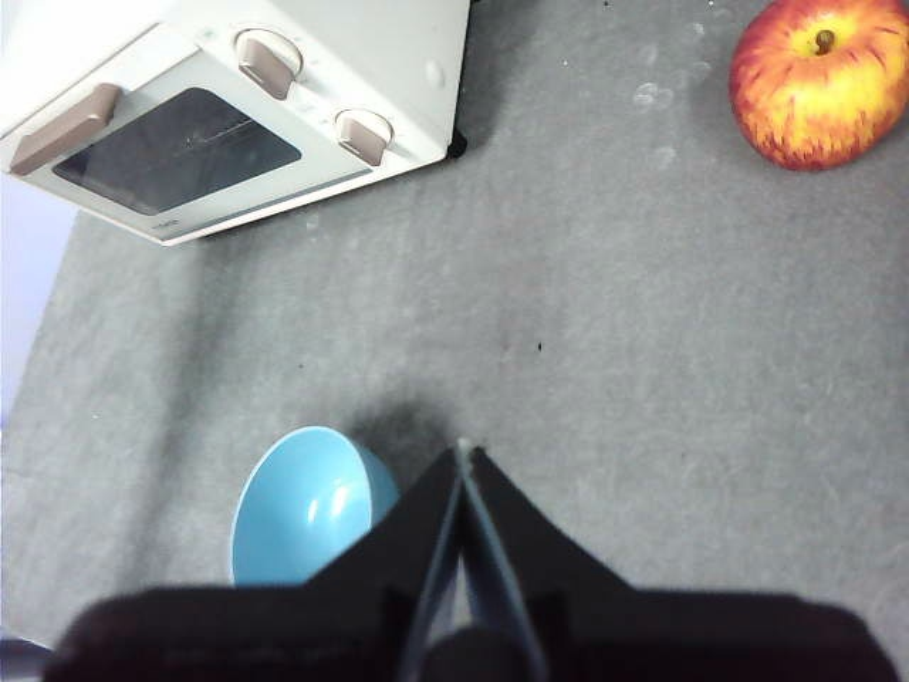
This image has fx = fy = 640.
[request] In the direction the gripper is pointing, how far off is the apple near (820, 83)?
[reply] 17.8 centimeters
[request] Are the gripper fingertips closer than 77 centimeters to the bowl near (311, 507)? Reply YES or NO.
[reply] YES
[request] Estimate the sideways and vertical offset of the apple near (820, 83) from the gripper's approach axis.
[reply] 15.1 centimeters right, 7.5 centimeters up
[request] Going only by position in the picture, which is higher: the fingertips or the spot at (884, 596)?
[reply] the fingertips
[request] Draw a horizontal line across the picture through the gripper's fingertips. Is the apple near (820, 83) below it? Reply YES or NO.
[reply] NO
